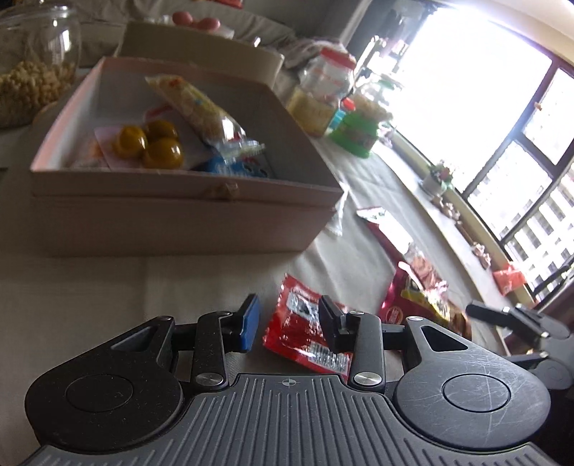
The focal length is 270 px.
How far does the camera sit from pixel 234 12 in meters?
1.36

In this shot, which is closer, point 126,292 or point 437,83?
point 126,292

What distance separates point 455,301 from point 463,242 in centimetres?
226.9

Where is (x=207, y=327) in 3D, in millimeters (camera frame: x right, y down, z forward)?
(-28, 32, 87)

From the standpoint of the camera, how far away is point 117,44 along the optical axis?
0.86 m

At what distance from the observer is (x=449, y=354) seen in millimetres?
64

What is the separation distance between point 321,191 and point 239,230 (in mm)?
59

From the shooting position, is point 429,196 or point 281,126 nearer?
point 281,126

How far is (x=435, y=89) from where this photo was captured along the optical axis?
2454 mm

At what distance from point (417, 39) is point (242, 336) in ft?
11.36

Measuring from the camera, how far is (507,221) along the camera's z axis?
2062 mm

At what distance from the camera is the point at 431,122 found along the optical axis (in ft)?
8.64

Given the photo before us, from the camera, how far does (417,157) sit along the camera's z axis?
275.2 centimetres

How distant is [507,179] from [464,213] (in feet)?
2.09

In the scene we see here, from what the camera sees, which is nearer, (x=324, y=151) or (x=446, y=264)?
(x=446, y=264)

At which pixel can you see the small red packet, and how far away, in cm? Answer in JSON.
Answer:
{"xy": [305, 333], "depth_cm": 14.8}

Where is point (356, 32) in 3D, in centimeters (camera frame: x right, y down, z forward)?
(52.3, -154.9, 155.5)

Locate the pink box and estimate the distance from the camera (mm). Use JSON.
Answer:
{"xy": [187, 215], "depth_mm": 140}

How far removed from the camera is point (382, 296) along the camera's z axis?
22.8 centimetres
